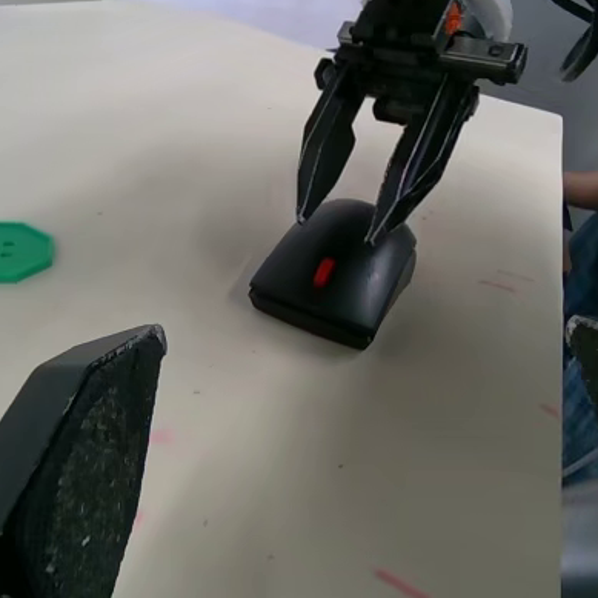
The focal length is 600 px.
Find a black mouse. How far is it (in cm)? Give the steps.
Pixel: (332, 285)
Edge pixels: (285, 238), (390, 304)
Size in the image = sqrt((390 - 285)^2 + (304 - 238)^2) = 124 px
Real size ≈ 5.7 cm
Depth = focal length * real size / size in the image = 600 * 5.7 / 124 = 27.6 cm
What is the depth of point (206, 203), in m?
0.343
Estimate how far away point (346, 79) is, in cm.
25.7
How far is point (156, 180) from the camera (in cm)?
35.6
